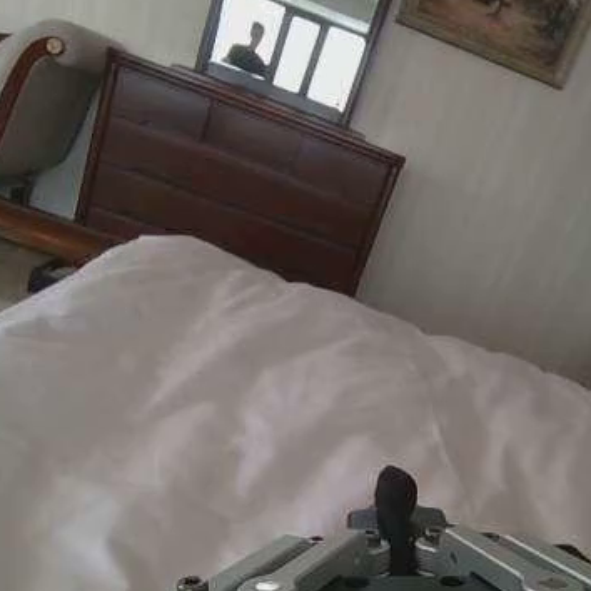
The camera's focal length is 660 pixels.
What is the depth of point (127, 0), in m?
2.697
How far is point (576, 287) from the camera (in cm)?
327.0
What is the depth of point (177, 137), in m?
2.451
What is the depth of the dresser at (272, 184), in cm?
248.4
